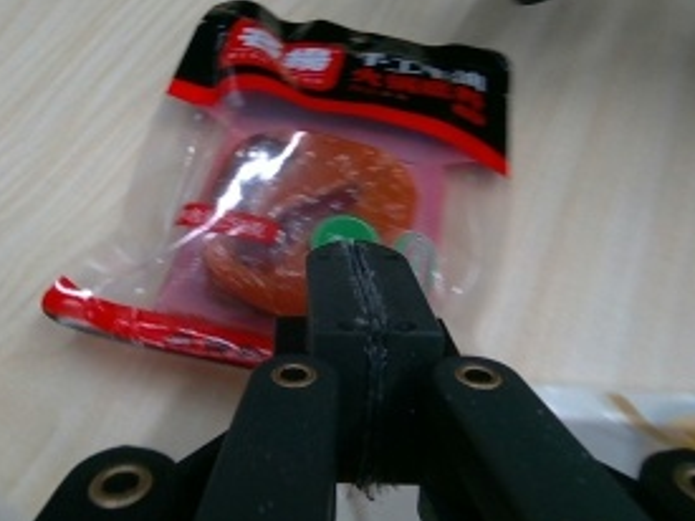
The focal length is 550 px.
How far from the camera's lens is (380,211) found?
0.152 m

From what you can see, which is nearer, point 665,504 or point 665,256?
point 665,504

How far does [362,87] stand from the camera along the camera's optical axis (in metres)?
0.187

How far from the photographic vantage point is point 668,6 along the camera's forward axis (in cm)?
24.0

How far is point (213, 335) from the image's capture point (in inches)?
5.34

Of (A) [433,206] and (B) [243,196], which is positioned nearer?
(B) [243,196]

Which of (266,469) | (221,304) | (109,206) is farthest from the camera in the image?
(109,206)

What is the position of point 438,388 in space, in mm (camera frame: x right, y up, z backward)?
(11, -15, -67)

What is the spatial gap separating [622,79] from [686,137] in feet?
0.106

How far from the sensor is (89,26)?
0.688 feet

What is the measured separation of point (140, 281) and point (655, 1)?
0.240m

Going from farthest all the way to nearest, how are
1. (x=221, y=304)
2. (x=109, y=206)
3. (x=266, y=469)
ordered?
(x=109, y=206) > (x=221, y=304) > (x=266, y=469)

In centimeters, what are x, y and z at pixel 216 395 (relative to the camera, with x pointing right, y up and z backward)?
(-3.4, -3.5, -14.0)

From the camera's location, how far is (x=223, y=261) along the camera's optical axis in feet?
0.464

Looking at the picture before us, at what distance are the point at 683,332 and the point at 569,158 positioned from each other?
65 millimetres

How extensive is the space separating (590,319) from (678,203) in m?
0.057

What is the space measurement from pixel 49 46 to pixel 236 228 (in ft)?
0.417

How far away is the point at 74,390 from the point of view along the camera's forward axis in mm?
137

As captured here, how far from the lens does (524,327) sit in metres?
0.158

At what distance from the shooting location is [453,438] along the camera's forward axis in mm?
63

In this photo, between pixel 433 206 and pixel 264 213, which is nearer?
pixel 264 213

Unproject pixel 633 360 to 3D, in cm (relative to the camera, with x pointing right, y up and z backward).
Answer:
(7.7, -2.7, -15.6)
